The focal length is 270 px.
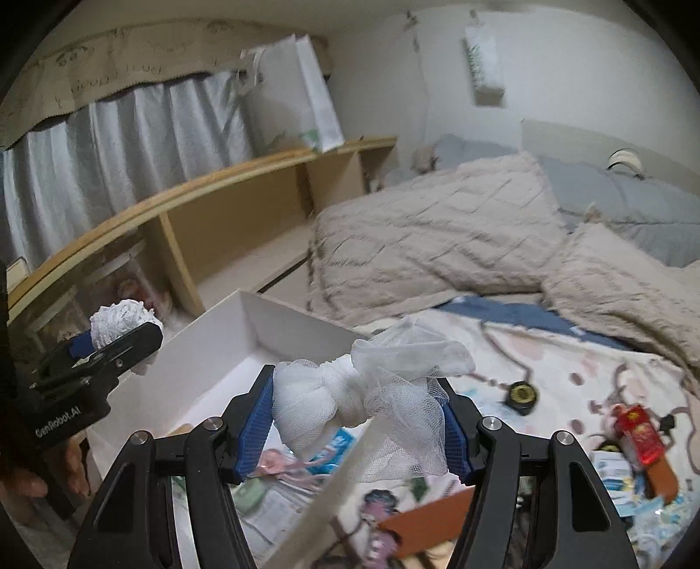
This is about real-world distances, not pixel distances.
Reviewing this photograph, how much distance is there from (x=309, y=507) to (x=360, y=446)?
0.221 feet

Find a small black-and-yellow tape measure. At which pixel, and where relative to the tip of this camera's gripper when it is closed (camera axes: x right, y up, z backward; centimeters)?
[522, 395], offset (22.3, -8.6, -16.2)

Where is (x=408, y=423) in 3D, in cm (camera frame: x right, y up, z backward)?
(1.9, -4.1, -8.4)

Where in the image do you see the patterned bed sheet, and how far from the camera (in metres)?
(568,385), 0.285 metres

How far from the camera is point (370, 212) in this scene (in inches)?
23.11

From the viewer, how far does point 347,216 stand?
0.590 metres

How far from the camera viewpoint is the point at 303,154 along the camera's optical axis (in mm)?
644

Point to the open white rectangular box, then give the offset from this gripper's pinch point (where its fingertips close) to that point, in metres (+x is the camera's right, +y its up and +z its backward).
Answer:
[210,350], offset (-0.204, -0.033, -0.216)

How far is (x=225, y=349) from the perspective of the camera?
1.217 feet

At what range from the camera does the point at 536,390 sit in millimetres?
290

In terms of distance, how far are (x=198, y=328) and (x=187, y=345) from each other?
0.029 m

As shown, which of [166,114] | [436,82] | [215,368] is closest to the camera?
[215,368]

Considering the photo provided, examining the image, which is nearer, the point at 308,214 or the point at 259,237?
the point at 259,237

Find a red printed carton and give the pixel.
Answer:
(639, 433)

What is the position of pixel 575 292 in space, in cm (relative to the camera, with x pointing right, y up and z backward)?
(42.2, 1.8, -38.1)

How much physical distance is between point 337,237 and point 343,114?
3.123ft

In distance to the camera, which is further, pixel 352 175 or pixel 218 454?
pixel 352 175

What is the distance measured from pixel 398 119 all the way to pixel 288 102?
611 millimetres

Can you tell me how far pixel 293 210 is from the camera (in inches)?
39.01

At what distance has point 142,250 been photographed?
0.424 metres

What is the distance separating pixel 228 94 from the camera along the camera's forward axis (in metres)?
0.637
